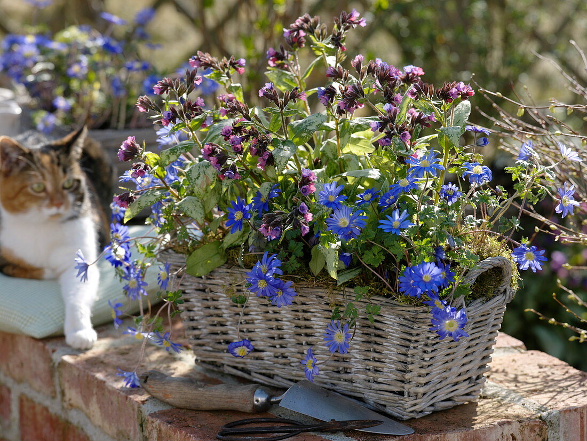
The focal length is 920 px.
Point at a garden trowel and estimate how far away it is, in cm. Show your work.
Pixel: (264, 401)
Opposite edges: (140, 382), (412, 429)
Apparent size = √((412 − 140)² + (429 − 382)²) = 276 px
True size ≈ 29.1 cm
Depth = focal length × true size / apparent size = 920 × 29.1 / 276 = 97.0 cm
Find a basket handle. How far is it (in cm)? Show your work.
Pixel: (491, 265)
Opposite edges: (473, 266), (510, 281)
Apparent size = √((510 − 473)² + (281 − 266)²) = 40 px
True size ≈ 4.0 cm
Depth = focal length × true size / apparent size = 920 × 4.0 / 40 = 92.0 cm
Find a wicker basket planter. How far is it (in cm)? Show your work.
Pixel: (373, 353)
Opposite edges: (183, 320), (488, 360)
Apparent size = √((488 − 183)² + (360 − 320)²) = 308 px
True size ≈ 31.8 cm
Depth = focal length × true size / apparent size = 920 × 31.8 / 308 = 95.0 cm
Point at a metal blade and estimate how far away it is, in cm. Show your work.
Pixel: (335, 408)
Opposite edges: (285, 393), (413, 431)
Apparent size = √((413 − 285)² + (431 − 393)²) = 134 px
True size ≈ 13.6 cm
Depth = focal length × true size / apparent size = 920 × 13.6 / 134 = 93.4 cm
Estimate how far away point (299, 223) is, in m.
0.888
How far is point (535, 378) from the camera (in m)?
1.069
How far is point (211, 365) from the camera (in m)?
1.091
